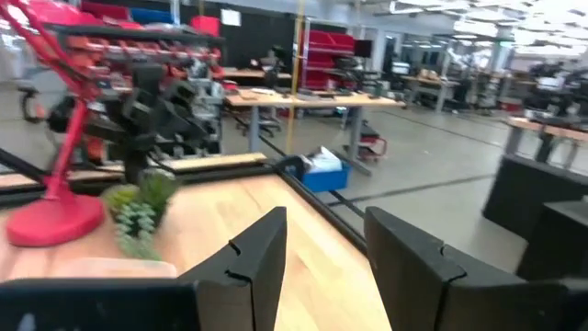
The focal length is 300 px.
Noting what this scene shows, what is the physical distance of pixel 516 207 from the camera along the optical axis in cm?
225.8

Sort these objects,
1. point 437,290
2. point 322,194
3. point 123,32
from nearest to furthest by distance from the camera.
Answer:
point 437,290 < point 123,32 < point 322,194

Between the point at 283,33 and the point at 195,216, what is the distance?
5.104m

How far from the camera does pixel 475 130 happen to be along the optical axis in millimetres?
5348

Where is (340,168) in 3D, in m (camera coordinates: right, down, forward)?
(0.412, 0.006, 2.721)

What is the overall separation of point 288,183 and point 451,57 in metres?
6.186

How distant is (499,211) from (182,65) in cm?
269.9

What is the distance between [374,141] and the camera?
3.568 metres

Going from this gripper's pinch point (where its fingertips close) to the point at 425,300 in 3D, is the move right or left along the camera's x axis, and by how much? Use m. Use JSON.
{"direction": "right", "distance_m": 0.018}

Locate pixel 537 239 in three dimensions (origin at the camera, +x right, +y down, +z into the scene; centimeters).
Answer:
(123.5, 36.5, 150.7)

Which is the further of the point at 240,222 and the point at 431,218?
the point at 431,218

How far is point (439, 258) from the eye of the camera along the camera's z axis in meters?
0.066

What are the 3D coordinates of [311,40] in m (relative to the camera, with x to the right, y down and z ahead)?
(0.290, -2.205, 5.161)

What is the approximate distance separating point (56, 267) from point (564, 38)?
7188mm

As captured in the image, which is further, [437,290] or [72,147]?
[72,147]

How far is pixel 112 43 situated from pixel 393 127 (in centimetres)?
437.9

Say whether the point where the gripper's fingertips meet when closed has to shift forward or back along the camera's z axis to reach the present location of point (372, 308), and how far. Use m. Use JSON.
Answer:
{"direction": "forward", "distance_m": 0.325}

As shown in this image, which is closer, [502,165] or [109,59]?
[109,59]

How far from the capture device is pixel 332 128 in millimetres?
4660

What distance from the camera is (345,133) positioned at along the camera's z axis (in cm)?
426.3

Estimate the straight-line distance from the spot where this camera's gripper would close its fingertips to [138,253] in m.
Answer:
0.488

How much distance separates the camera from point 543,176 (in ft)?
6.865

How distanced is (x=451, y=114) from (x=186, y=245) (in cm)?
661.8

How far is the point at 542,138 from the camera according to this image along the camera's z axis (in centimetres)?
234.5

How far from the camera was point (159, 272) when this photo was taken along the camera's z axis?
1.190 feet

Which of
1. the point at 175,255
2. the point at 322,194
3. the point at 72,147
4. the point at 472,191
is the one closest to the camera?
the point at 175,255

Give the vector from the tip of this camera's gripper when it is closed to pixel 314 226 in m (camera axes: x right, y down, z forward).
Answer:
(0.030, 0.104, 0.514)
